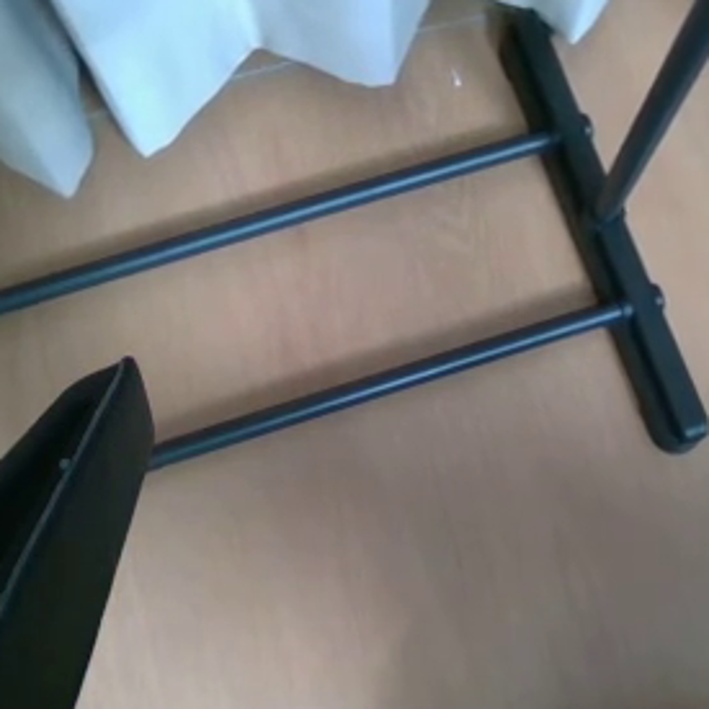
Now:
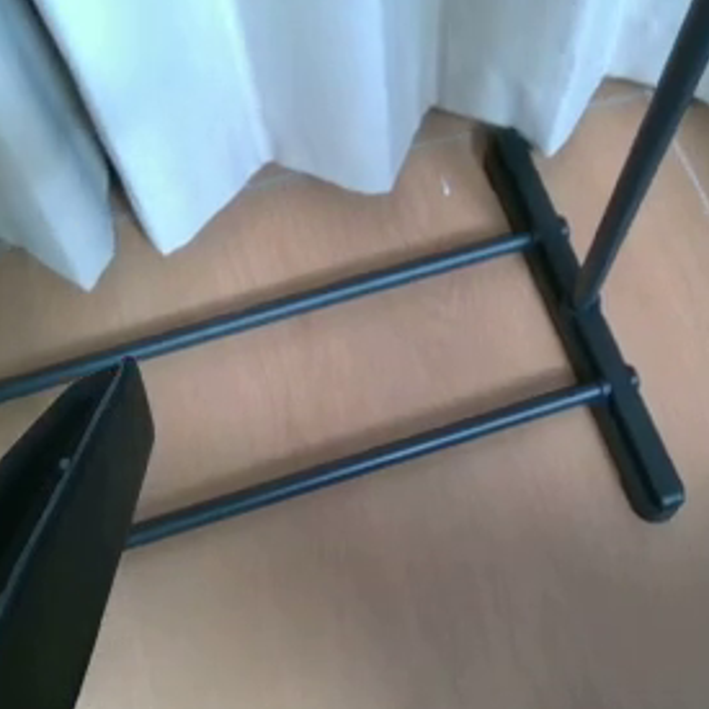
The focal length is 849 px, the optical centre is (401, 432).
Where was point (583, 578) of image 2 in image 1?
[597, 513]
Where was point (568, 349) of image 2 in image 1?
[588, 264]
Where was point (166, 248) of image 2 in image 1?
[147, 150]
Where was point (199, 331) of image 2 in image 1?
[186, 243]
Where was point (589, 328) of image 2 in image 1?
[612, 243]
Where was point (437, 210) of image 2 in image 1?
[446, 103]
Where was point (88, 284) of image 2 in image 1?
[67, 193]
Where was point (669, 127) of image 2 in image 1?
out of view
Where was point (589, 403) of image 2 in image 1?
[609, 325]
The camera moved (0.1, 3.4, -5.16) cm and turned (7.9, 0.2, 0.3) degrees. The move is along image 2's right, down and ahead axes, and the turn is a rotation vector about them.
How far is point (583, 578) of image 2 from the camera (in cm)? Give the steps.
Match in image 1: (597, 513)
Lens distortion: small
Without the rotation = (597, 513) rotated by (-7.9, -0.2, -0.3) degrees = (599, 632)
Shift in y = 632 - 578 = 54 px
Pixels from centre = 632 - 432 = 200 px
Depth = (focal length * move down - pixels from centre * move ahead) / shift = (849 * 3.4 - 200 * (-5.16)) / 54 = (2886.6 - (-1032)) / 54 = 3918.6 / 54 = 72.6 cm
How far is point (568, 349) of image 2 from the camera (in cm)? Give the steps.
Match in image 1: (588, 264)
Lens distortion: small
Without the rotation = (588, 264) rotated by (-7.9, -0.2, -0.3) degrees = (581, 382)
Shift in y = 382 - 349 = 33 px
Pixels from centre = 382 - 432 = -50 px
Depth = (focal length * move down - pixels from centre * move ahead) / shift = (849 * 3.4 - (-50) * (-5.16)) / 33 = (2886.6 - 258) / 33 = 2628.6 / 33 = 79.7 cm
